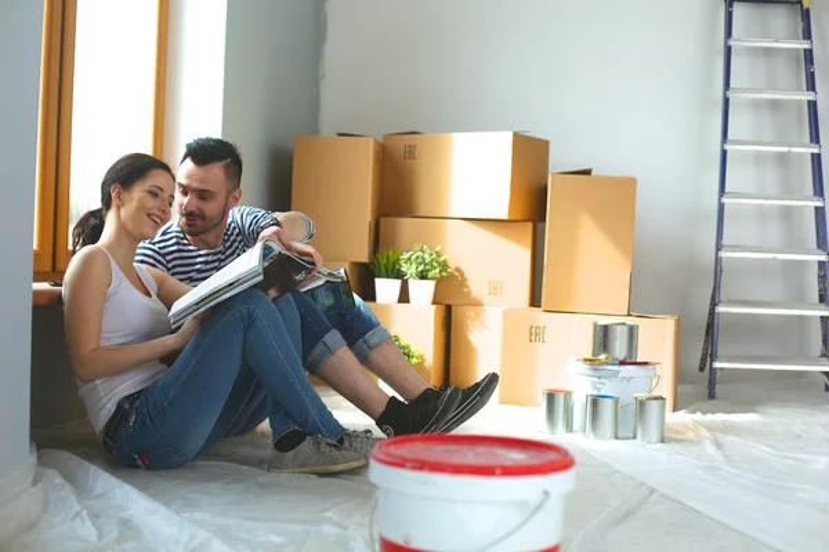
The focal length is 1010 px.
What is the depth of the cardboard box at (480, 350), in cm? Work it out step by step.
Opposite edges: (471, 305), (467, 385)
Real size ≈ 29.9 cm
Apparent size = √((471 - 467)² + (385 - 305)²) = 80 px
Depth = focal length × real size / apparent size = 1010 × 29.9 / 80 = 377.5 cm
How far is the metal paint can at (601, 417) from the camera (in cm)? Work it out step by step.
Opposite edges: (600, 394), (601, 440)
Real size ≈ 13.1 cm
Apparent size = √((601 - 600)² + (440 - 394)²) = 46 px
Depth = focal length × real size / apparent size = 1010 × 13.1 / 46 = 287.6 cm
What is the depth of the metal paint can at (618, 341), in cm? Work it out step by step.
Opposite edges: (592, 341), (638, 341)
Real size ≈ 14.2 cm
Apparent size = 638 - 592 = 46 px
Depth = focal length × real size / apparent size = 1010 × 14.2 / 46 = 311.8 cm
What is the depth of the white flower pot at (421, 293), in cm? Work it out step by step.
Opposite edges: (408, 289), (435, 289)
Real size ≈ 10.3 cm
Apparent size = 435 - 408 = 27 px
Depth = focal length × real size / apparent size = 1010 × 10.3 / 27 = 385.3 cm
